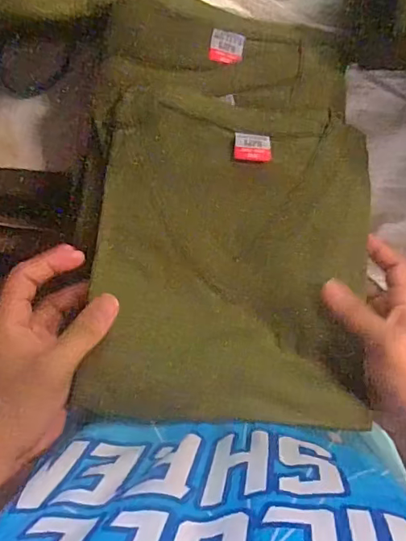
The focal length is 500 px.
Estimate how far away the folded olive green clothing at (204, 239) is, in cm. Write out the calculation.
Edge pixels: (213, 99), (213, 420)
Actual span ≈ 26.4 cm
Apparent span = 420 - 99 = 321 px
Depth = focal length × actual span / apparent span = 500 × 26.4 / 321 = 41.1 cm
